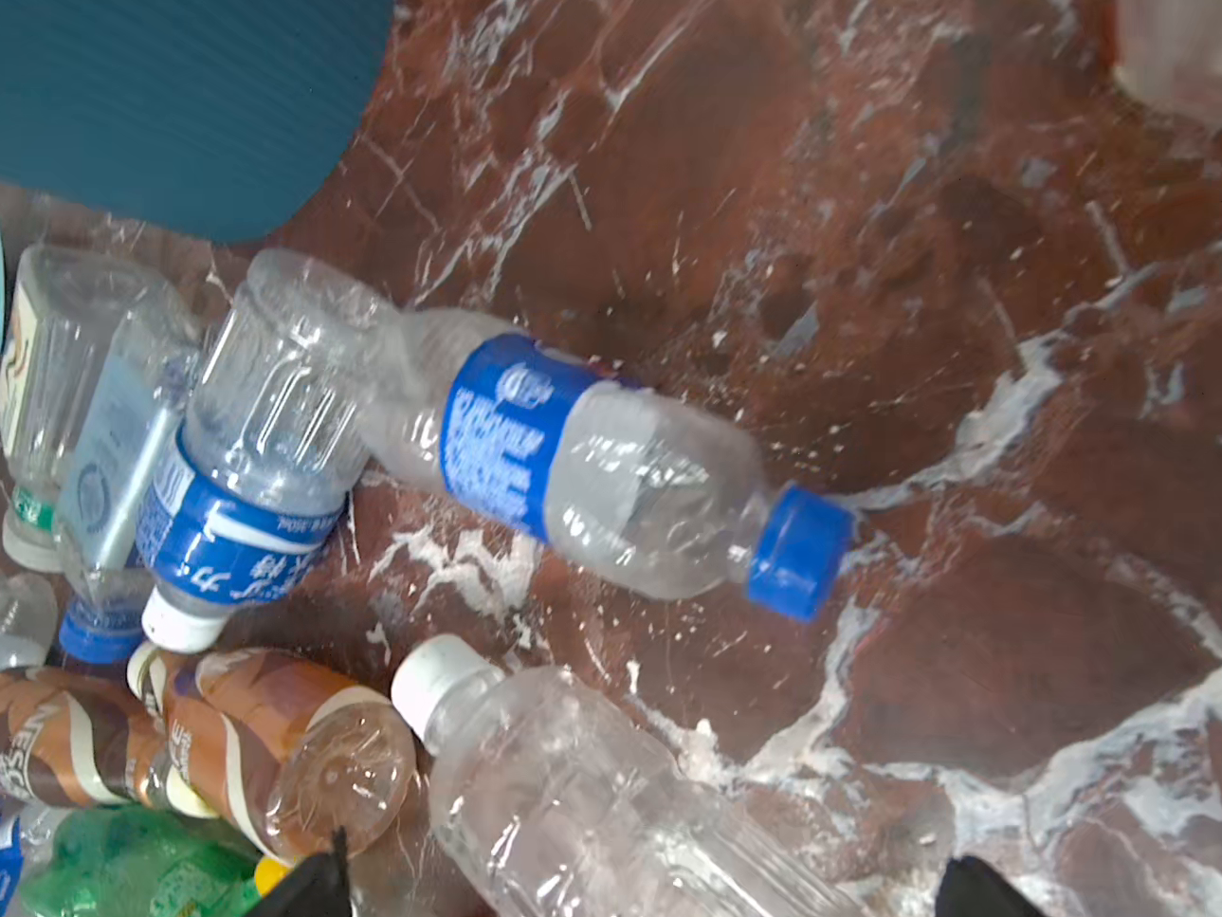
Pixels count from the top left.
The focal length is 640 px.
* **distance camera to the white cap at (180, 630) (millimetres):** 267
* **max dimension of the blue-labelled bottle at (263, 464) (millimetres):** 165
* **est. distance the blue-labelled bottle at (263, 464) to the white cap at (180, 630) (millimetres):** 93
